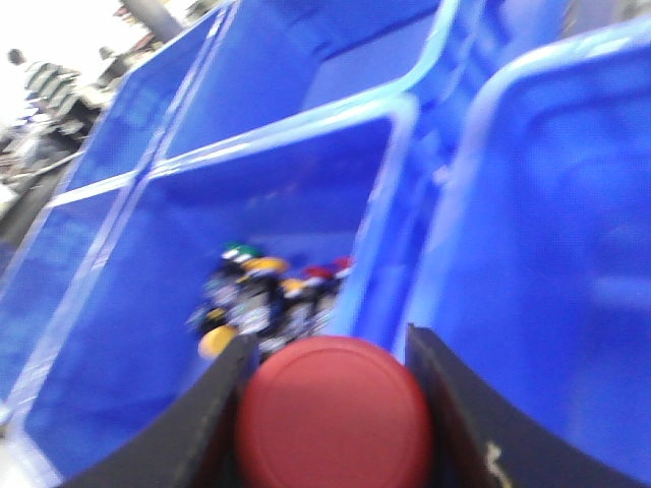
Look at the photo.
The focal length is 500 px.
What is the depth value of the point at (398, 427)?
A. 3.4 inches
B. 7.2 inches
A. 3.4 inches
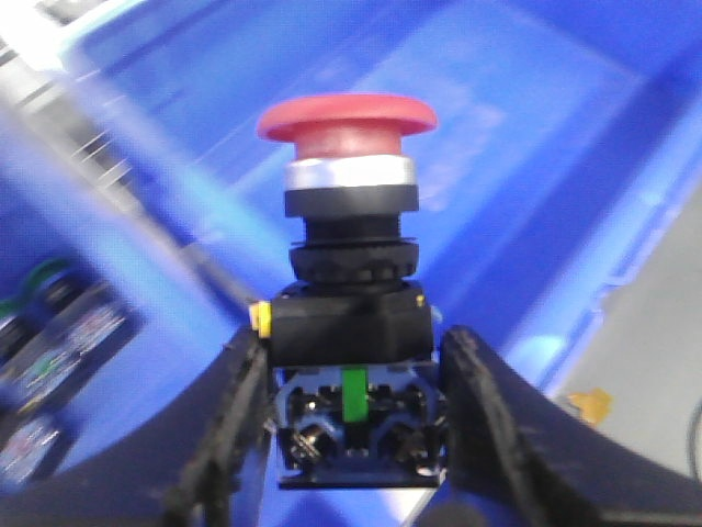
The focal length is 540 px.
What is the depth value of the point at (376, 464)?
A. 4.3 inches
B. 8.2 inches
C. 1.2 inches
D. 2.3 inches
A. 4.3 inches
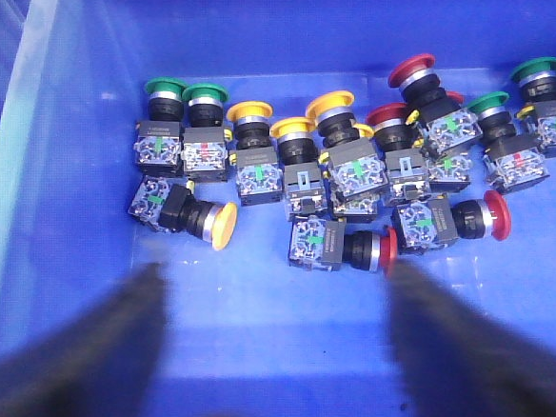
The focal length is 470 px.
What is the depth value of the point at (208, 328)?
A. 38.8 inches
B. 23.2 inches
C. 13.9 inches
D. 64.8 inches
C. 13.9 inches
